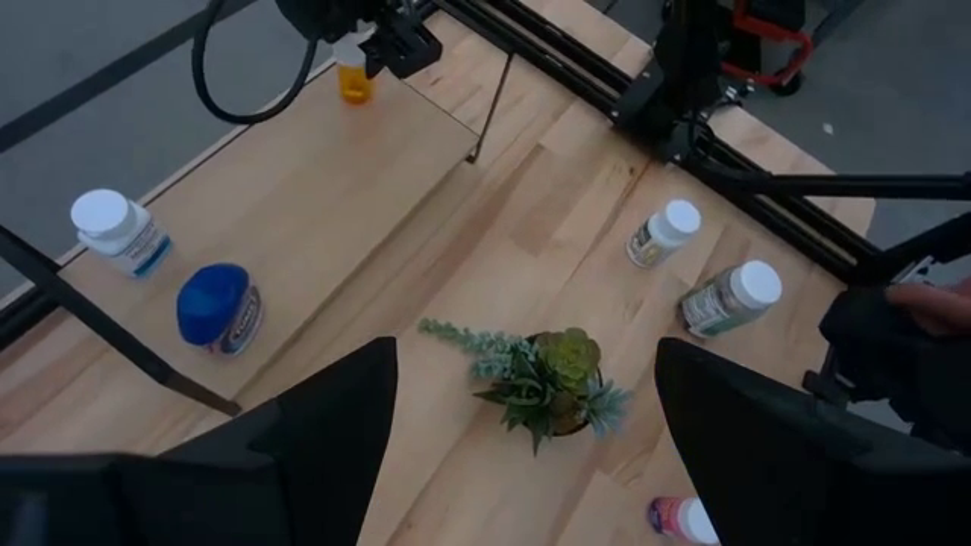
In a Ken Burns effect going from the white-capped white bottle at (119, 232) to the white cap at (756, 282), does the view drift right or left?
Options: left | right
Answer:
right
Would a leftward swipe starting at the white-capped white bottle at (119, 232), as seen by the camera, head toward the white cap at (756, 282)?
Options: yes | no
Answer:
no
